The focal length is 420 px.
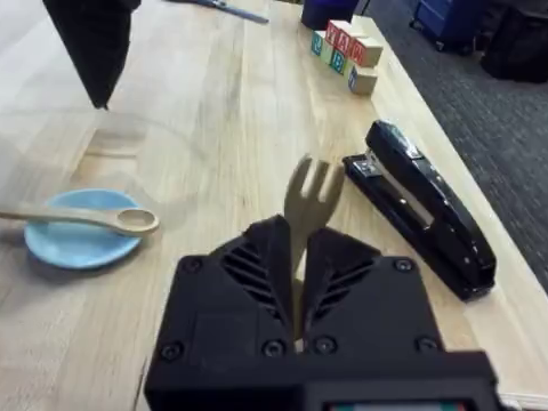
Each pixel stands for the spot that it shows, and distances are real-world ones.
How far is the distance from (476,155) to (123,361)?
2.371 meters

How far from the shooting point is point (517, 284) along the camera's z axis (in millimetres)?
348

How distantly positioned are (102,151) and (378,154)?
256 millimetres

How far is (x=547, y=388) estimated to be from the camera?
0.918 feet

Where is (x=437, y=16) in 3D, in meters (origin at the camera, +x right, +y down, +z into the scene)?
(1.380, -1.594, 3.427)

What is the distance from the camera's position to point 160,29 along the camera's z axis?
632 millimetres

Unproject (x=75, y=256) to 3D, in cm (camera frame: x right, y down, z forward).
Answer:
(-13.4, 3.4, 29.0)

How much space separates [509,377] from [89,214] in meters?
0.315

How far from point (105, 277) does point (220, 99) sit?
0.914ft

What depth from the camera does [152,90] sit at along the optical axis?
0.490 meters

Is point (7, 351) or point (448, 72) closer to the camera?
point (7, 351)

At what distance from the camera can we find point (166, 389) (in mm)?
98

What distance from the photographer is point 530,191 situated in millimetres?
2080

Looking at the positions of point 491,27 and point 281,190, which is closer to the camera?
point 281,190

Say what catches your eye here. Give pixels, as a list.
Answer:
- fork [309, 223]

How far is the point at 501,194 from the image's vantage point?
2008 mm

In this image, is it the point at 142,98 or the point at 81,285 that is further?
the point at 142,98

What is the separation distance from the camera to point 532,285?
1.147 ft
